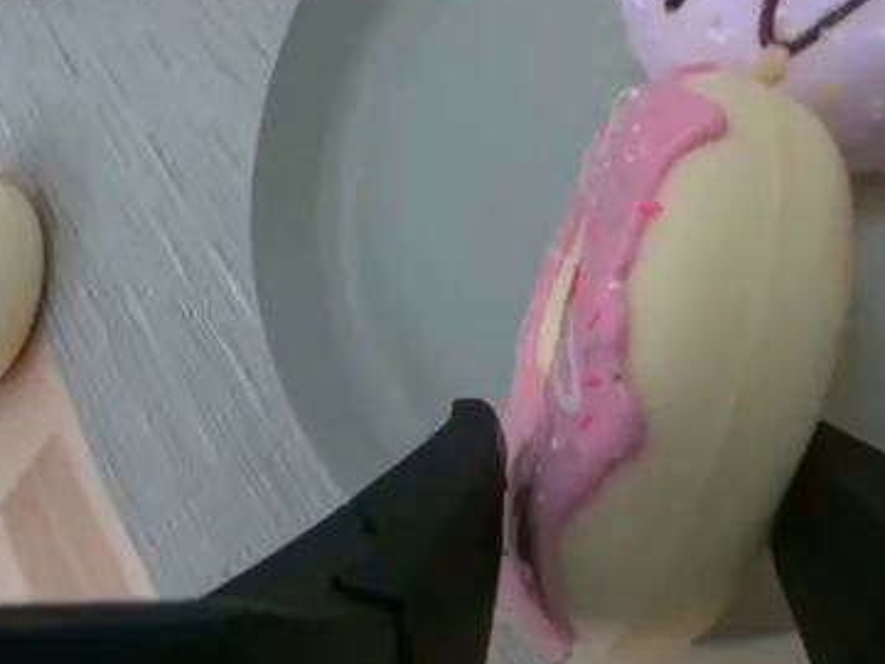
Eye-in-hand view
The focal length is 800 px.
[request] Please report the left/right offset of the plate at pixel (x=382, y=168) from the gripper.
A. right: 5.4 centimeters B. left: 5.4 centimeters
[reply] B
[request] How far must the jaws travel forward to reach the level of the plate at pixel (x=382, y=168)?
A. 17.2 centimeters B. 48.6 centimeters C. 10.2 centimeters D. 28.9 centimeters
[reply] C
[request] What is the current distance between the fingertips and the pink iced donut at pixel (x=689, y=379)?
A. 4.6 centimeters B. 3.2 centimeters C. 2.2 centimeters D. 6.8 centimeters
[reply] B
